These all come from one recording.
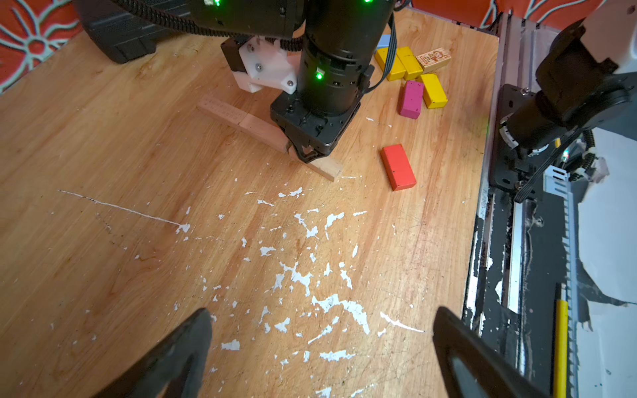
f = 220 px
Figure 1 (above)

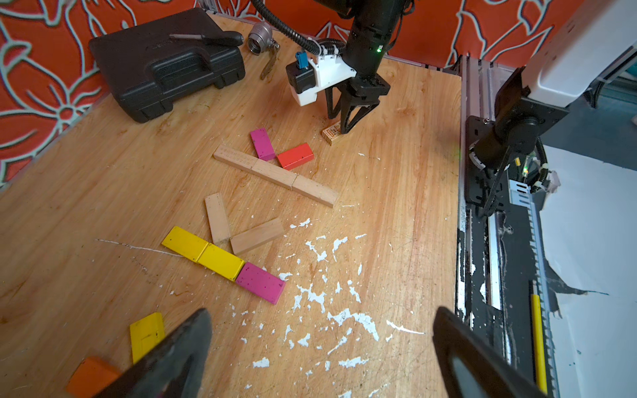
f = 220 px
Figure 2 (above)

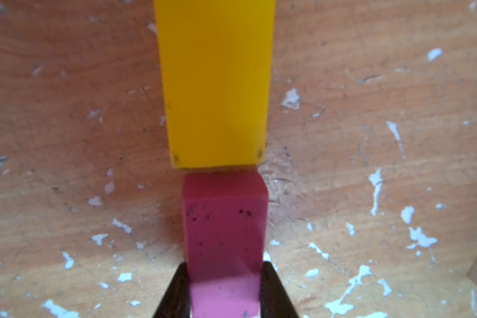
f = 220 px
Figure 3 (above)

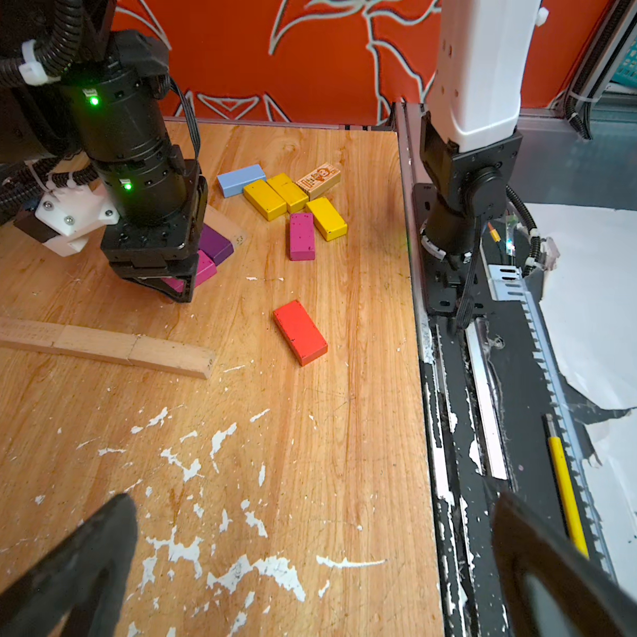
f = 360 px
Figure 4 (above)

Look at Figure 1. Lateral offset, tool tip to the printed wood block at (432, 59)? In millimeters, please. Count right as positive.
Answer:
194
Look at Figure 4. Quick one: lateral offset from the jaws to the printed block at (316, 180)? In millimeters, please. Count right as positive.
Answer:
3
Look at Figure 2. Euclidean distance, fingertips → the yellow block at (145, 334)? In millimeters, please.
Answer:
294
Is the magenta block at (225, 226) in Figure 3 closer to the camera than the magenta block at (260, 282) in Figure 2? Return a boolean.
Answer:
true
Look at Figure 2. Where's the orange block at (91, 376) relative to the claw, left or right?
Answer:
left
